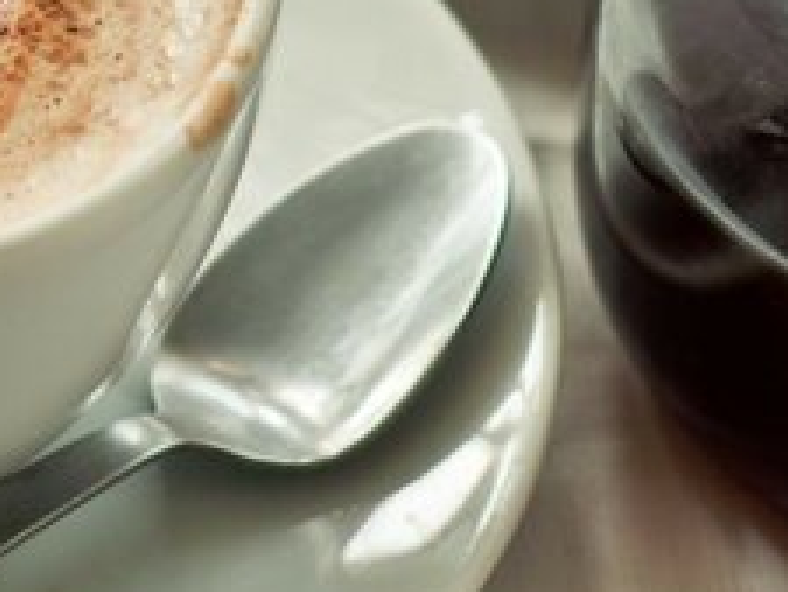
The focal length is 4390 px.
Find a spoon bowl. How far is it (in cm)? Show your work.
Pixel: (337, 299)
Edge pixels: (187, 443), (499, 148)
Apparent size = sqrt((499 - 187)**2 + (443 - 148)**2) = 429 px
True size ~ 4.5 cm
Distance from the camera = focal length * true size / apparent size = 4390 * 4.5 / 429 = 46.0 cm
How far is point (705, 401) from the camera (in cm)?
46.4
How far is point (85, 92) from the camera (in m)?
0.417
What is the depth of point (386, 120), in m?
0.486
